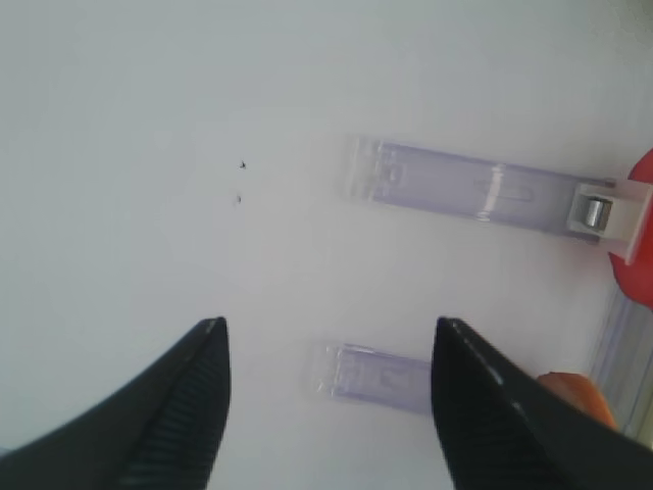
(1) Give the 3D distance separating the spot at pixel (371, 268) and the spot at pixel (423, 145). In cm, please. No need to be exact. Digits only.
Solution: 8
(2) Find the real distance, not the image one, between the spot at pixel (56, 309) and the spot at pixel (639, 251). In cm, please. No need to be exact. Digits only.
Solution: 33
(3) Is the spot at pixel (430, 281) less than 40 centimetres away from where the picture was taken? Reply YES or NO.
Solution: YES
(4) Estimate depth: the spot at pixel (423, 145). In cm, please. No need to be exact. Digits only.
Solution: 28
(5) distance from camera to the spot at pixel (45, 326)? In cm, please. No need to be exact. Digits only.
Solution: 32
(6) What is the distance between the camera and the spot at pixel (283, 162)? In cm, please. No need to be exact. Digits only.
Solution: 29
